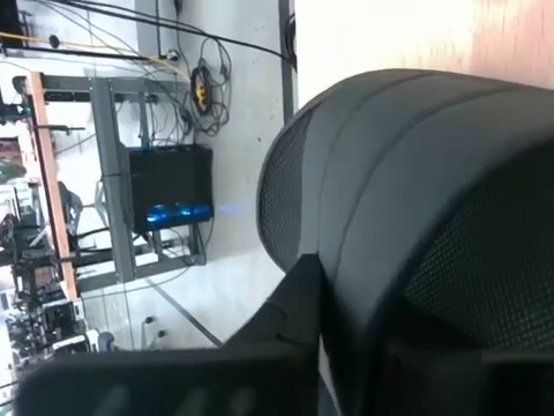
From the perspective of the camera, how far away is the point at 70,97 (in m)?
2.274

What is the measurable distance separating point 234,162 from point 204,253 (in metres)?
0.803

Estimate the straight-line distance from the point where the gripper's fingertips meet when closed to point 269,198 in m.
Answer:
0.057

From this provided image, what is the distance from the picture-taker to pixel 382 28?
147 mm

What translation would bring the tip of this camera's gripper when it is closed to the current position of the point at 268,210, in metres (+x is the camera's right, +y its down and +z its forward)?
(-0.020, -0.019, 0.049)

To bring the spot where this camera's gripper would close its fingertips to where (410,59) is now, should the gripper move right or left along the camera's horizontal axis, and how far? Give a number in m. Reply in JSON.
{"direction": "right", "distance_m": 0.034}

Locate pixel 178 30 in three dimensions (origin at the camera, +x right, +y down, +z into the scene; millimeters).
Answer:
(-621, -1120, 2398)

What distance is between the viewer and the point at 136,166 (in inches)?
81.51

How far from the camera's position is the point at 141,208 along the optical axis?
2.131 metres

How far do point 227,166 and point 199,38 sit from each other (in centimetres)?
76.8

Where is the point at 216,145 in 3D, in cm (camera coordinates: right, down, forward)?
(-34.9, -36.6, 220.2)

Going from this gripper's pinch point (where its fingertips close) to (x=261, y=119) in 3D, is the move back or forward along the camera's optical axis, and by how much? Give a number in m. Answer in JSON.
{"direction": "forward", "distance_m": 1.691}

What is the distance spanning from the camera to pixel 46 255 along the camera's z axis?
92.31 inches

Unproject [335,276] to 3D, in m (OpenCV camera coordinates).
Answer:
(0.014, 0.017, 0.089)

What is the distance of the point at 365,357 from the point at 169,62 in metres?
2.631

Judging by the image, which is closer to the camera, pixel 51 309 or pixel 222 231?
pixel 222 231

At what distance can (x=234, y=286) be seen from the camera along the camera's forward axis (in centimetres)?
229.6

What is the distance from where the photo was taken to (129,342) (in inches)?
176.42

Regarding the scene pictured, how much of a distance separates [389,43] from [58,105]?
2574 millimetres

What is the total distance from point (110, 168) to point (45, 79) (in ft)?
1.800

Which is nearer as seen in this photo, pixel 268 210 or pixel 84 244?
pixel 268 210

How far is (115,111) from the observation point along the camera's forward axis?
2.236 metres

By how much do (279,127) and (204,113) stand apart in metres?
0.749

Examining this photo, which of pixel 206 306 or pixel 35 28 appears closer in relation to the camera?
pixel 35 28

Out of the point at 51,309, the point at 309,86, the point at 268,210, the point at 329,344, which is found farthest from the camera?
the point at 51,309

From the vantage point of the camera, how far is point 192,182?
2264 mm

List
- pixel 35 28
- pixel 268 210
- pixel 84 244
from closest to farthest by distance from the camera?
1. pixel 268 210
2. pixel 35 28
3. pixel 84 244
